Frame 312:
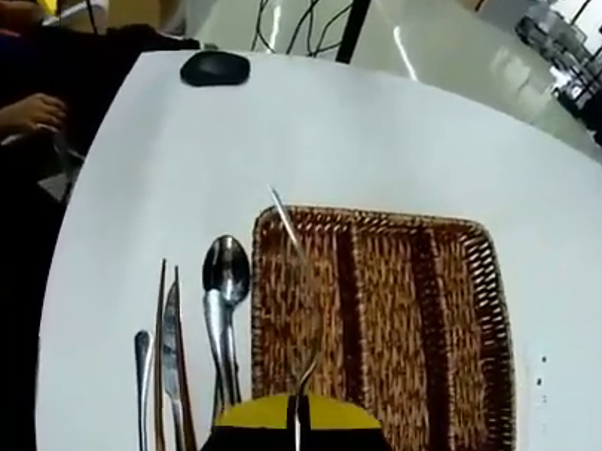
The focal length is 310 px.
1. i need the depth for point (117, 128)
34.7 centimeters.
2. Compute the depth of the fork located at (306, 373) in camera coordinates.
24.7 centimeters.
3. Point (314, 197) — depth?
34.5 centimeters.
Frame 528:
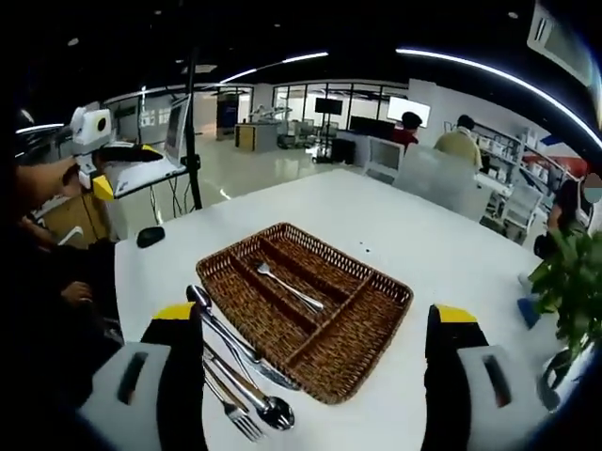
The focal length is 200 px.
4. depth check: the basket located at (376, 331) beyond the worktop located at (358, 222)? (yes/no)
No.
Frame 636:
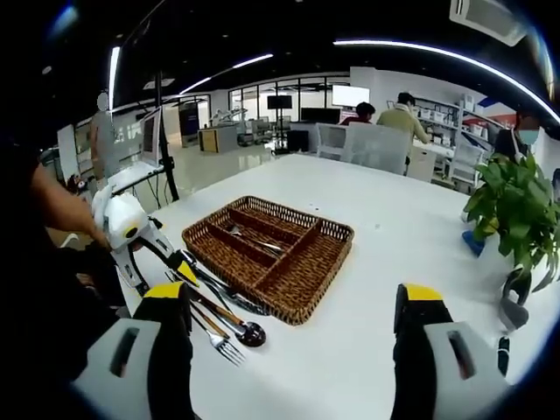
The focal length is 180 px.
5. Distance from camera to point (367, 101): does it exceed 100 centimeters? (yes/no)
Yes.
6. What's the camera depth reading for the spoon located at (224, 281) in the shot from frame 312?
26.8 centimeters.
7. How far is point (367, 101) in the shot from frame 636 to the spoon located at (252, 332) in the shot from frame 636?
319.0 centimeters.
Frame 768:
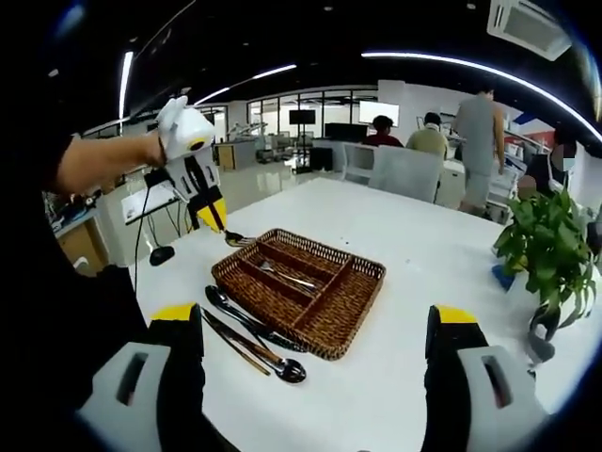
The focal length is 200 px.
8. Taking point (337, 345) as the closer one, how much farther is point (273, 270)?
18.6 centimeters.
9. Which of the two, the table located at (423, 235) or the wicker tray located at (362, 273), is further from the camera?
The table.
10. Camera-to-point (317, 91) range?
493.0 centimeters.
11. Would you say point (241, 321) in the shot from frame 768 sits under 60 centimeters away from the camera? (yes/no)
Yes.
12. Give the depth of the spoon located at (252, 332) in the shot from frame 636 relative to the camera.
22.9 centimeters.
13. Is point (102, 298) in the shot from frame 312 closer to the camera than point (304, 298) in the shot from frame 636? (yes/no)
Yes.
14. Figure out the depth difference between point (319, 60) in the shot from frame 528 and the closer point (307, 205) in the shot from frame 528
347.2 centimeters.
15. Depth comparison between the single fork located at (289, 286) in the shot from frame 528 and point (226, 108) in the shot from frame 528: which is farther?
Point (226, 108) in the shot from frame 528.
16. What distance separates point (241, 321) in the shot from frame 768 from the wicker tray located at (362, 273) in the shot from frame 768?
31.4 centimeters.
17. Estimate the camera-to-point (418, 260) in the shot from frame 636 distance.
36.4 centimeters.
